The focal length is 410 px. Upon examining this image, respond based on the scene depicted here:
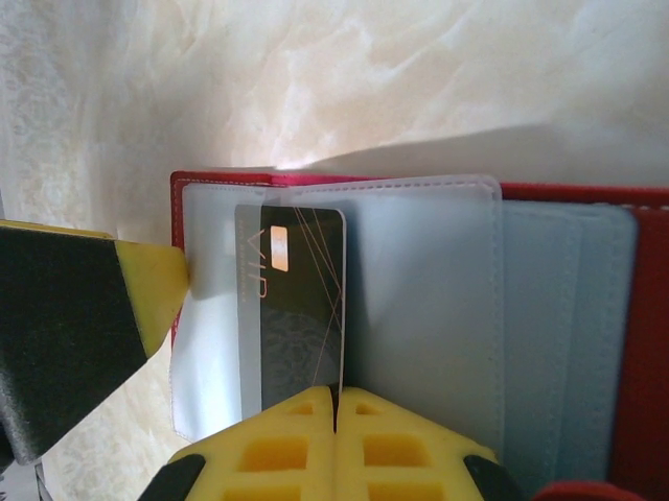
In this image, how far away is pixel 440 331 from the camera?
8.1 cm

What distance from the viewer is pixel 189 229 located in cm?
14.7

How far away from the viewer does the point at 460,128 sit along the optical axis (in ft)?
0.26

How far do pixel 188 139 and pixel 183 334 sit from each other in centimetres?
7.3

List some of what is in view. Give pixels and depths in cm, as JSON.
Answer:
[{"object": "black credit card", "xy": [298, 313], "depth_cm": 10.1}]

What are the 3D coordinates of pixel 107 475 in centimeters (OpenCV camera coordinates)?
(-16.4, 15.9, 29.3)

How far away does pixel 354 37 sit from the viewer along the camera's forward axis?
0.09m

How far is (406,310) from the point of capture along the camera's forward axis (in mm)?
86

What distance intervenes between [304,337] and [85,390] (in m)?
0.06

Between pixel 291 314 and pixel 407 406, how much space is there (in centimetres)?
3.5

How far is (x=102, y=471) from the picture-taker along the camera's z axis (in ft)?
0.99

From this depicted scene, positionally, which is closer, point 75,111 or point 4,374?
point 4,374

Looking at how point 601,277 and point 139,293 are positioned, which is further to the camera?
point 139,293

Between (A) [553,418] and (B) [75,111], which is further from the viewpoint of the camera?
(B) [75,111]

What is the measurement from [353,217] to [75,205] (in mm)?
247

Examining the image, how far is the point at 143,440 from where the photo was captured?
22.7cm

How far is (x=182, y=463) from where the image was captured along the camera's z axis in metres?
0.06

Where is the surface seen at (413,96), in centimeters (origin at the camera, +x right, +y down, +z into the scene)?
(1.6, -3.2, 8.4)
